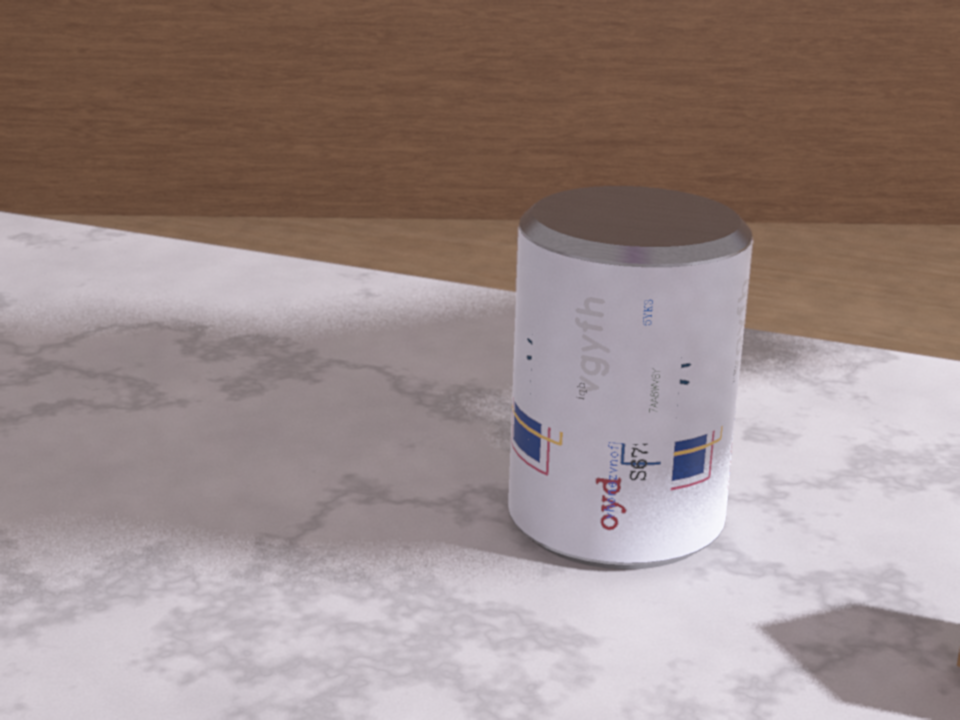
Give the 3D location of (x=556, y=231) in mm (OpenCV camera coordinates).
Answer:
(23, -39, 461)

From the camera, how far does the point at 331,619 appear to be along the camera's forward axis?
459 mm

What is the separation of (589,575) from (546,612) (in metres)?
0.027

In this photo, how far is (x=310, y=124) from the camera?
377.6 cm

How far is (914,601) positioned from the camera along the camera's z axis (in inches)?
18.79

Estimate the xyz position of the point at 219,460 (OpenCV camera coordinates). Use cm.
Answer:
(-9.6, 3.7, 55.7)

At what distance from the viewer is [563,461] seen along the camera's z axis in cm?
47.9

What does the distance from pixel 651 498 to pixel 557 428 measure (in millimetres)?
37

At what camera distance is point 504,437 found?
58.1 centimetres

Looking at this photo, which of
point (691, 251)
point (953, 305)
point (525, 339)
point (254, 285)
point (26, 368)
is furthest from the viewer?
point (953, 305)

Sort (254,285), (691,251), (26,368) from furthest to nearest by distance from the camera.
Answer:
(254,285) > (26,368) > (691,251)

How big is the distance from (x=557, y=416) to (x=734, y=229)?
8.0 centimetres

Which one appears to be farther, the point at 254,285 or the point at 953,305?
the point at 953,305

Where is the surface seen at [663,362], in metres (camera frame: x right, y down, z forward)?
(0.056, 0.001, 0.460)

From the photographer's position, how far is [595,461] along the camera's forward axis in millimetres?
474

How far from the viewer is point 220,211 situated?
151.61 inches

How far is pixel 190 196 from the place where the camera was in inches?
150.87

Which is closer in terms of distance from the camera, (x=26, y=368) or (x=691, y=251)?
(x=691, y=251)

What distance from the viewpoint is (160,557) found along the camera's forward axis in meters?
0.491

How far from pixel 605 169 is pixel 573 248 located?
3.443 meters

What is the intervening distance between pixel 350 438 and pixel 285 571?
101mm

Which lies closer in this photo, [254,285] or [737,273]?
[737,273]

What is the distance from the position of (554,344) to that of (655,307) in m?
0.035
